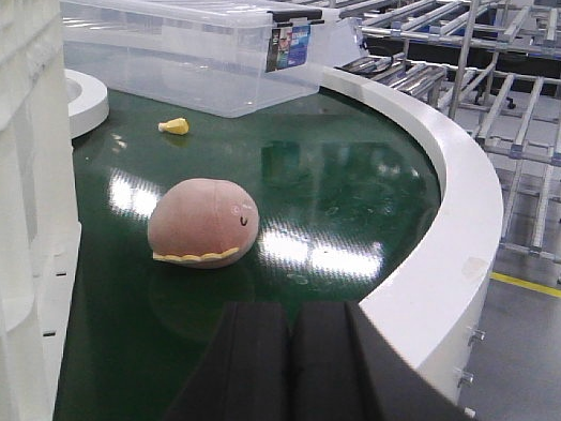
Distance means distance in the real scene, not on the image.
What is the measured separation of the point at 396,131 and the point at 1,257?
0.746 meters

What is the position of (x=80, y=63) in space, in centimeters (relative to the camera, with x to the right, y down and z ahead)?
(-39.7, -29.2, 105.9)

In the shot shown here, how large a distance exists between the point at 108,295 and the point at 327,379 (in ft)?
1.148

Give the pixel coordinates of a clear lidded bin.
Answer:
(188,50)

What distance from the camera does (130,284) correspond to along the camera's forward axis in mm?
426

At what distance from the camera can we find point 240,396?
0.085 m

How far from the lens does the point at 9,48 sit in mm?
225

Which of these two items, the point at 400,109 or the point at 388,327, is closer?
the point at 388,327

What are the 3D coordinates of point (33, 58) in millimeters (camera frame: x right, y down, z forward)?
(-137, -85, 298)

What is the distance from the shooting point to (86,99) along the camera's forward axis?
806 millimetres

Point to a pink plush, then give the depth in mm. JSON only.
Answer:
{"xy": [203, 224], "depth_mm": 425}

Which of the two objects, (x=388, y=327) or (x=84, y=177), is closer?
(x=388, y=327)

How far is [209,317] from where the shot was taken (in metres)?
0.393

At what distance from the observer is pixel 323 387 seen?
9.0cm

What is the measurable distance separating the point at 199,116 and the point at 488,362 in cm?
125.5

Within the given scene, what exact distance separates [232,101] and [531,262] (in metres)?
1.795

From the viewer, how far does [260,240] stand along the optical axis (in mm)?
511

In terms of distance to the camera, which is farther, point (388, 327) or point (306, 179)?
point (306, 179)

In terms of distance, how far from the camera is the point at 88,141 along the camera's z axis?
2.432 feet
